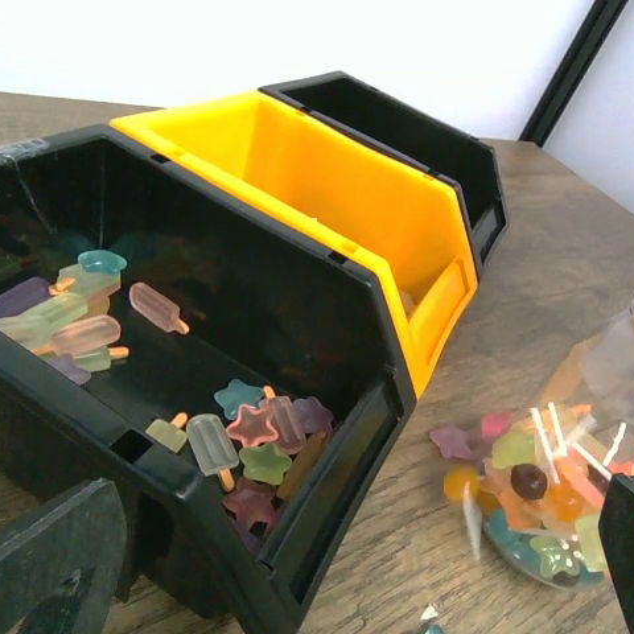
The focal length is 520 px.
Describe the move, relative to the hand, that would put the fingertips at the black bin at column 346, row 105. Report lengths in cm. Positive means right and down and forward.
[-1.1, -5.5, +37.7]
